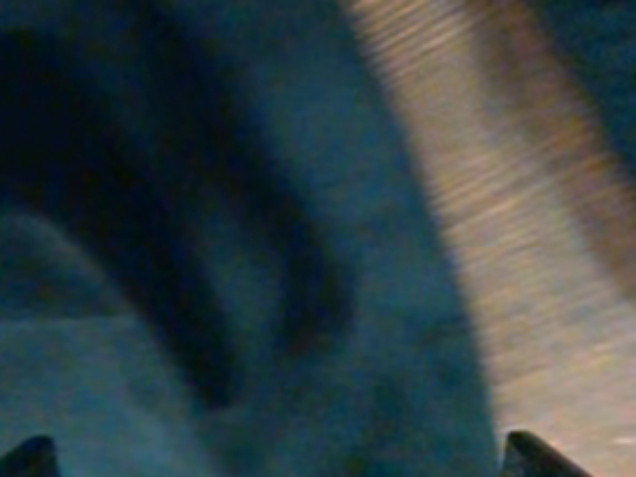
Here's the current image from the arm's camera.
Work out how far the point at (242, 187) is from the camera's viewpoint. Depth: 13.5 centimeters.
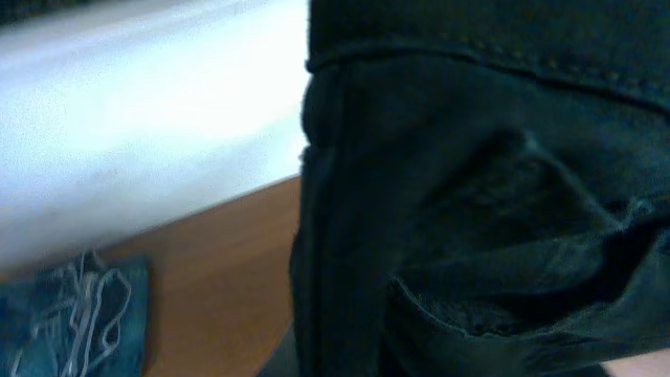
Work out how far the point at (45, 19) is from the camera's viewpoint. Depth: 39.6 centimeters.
